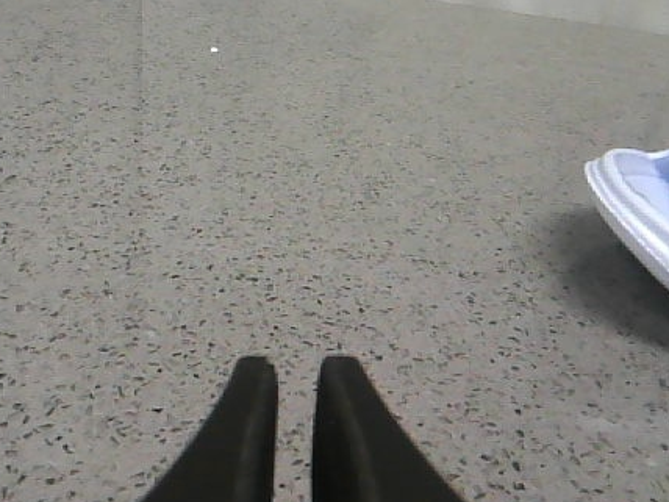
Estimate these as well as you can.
The depth of point (11, 149) is 30 centimeters.
Of point (658, 43) and point (352, 412), the more distant from the viewpoint is point (658, 43).
Measured in 3D, the distance from point (113, 146) to point (11, 149) is 4 centimeters.
Of point (454, 121) and point (446, 458), the camera is farther from point (454, 121).
